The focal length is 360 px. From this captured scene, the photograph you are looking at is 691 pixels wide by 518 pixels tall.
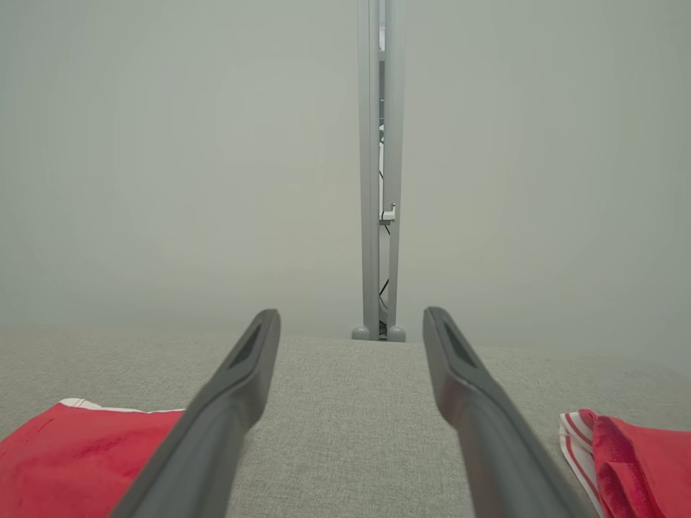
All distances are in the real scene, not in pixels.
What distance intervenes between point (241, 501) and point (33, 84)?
876mm

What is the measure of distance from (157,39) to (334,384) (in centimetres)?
68.6

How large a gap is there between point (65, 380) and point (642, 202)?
0.903 meters

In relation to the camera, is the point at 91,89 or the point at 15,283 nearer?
the point at 91,89

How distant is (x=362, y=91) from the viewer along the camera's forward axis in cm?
64.7

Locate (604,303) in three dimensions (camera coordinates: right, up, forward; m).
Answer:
(0.492, -0.084, 0.661)

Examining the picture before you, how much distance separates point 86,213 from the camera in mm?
755

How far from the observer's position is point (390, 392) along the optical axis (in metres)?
0.342

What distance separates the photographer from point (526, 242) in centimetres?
66.0

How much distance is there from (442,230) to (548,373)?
362 mm

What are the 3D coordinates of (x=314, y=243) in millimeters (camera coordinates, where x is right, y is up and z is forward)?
(-63, 30, 715)

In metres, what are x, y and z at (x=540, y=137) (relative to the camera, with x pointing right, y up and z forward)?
(0.334, 0.208, 0.618)

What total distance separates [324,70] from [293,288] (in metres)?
0.410

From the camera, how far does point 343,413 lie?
1.023 feet

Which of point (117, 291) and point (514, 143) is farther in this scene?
point (117, 291)

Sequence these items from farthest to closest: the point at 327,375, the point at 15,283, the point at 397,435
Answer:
the point at 15,283 > the point at 327,375 > the point at 397,435

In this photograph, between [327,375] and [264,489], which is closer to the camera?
[264,489]

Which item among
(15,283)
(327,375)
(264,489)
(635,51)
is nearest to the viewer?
(264,489)

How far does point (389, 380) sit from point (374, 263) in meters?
0.372

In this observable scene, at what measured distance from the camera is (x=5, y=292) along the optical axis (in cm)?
83.1

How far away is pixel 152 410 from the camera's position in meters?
0.331

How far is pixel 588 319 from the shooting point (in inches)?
26.50

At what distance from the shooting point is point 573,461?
0.797 feet
